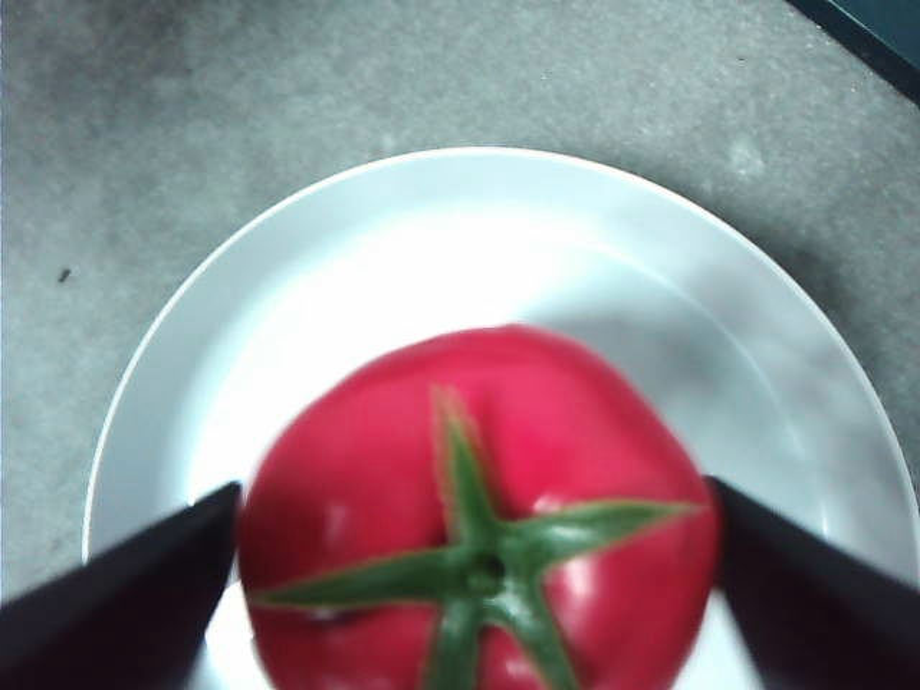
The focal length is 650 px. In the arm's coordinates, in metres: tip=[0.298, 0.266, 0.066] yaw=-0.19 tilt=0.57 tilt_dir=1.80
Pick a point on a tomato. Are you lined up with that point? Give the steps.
Tomato: pixel (475, 475)
Going straight down, the gripper lands at: (476, 498)
Gap right in the picture ≈ 0.008 m
Gap up in the picture ≈ 0.007 m
Picture right, in the arm's axes = (cos(yaw), sin(yaw)) = (cos(-0.19), sin(-0.19)) = (0.982, -0.189)
Picture up, in the arm's axes = (-sin(yaw), cos(yaw)) = (0.189, 0.982)
Move = gap right * picture right + gap up * picture up = 0.008 * (0.982, -0.189) + 0.007 * (0.189, 0.982) = (0.009, 0.005) m
Target = tip + move = (0.298, 0.266) + (0.009, 0.005) = (0.307, 0.271) m
Distance to move = sqrt(0.009^2 + 0.005^2) = 0.010 m
Lined up (within 0.02 m)? 0.010 < 0.02, so yes
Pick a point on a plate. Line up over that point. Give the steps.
Plate: pixel (433, 229)
Going straight down, the gripper lands at: (476, 498)
Gap right in the picture ≈ -0.018 m
Gap up in the picture ≈ 0.063 m
Picture right, in the arm's axes = (cos(yaw), sin(yaw)) = (cos(-0.19), sin(-0.19)) = (0.982, -0.189)
Picture up, in the arm's axes = (-sin(yaw), cos(yaw)) = (0.189, 0.982)
Move = gap right * picture right + gap up * picture up = -0.018 * (0.982, -0.189) + 0.063 * (0.189, 0.982) = (-0.006, 0.065) m
Target = tip + move = (0.298, 0.266) + (-0.006, 0.065) = (0.292, 0.331) m
Distance to move = sqrt((-0.006)^2 + 0.065^2) = 0.065 m
Lined up already (within 0.02 m)? 0.065 >= 0.02, so no
